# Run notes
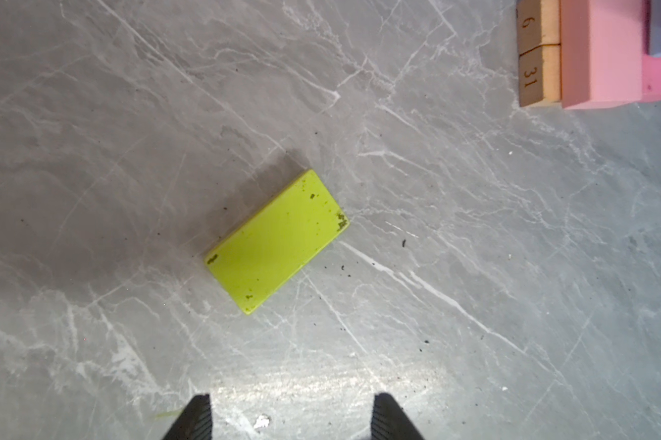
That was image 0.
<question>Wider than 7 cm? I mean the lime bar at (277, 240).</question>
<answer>nope</answer>
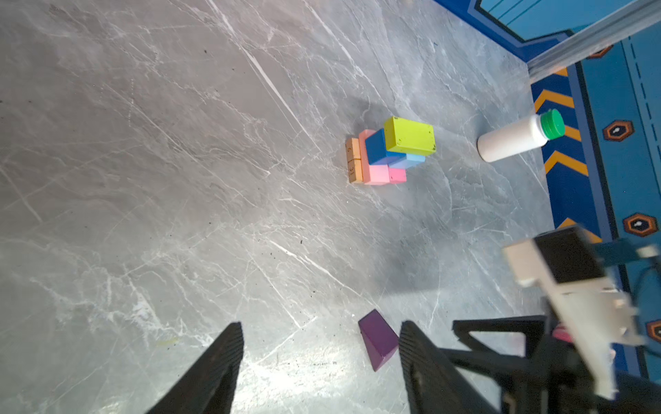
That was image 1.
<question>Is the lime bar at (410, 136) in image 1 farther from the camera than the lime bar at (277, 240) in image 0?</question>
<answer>yep</answer>
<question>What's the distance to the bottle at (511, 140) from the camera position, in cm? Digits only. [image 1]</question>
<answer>38.7</answer>
